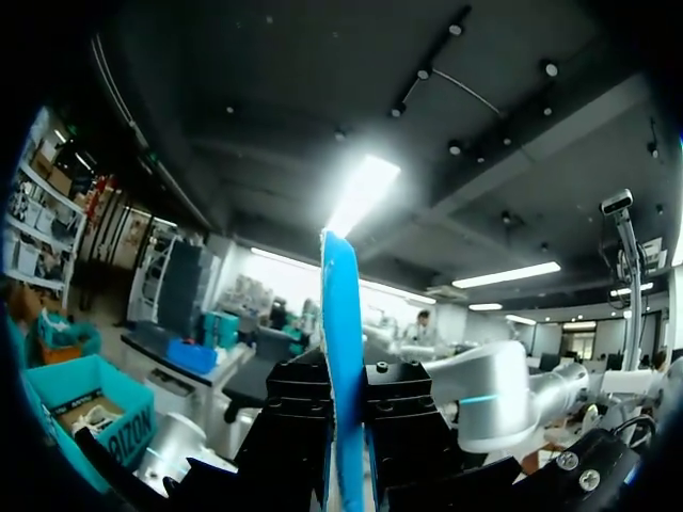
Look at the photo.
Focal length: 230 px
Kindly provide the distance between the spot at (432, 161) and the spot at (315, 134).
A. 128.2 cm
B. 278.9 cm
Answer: A. 128.2 cm
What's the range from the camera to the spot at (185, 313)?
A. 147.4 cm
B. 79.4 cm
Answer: A. 147.4 cm
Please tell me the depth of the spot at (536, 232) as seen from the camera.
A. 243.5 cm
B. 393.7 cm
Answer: A. 243.5 cm
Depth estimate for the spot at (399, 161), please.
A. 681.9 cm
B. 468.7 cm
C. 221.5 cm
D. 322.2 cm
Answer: C. 221.5 cm
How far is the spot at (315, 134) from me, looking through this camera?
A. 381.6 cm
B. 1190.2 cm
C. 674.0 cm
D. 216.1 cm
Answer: D. 216.1 cm
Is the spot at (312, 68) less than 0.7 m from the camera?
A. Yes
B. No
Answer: B. No
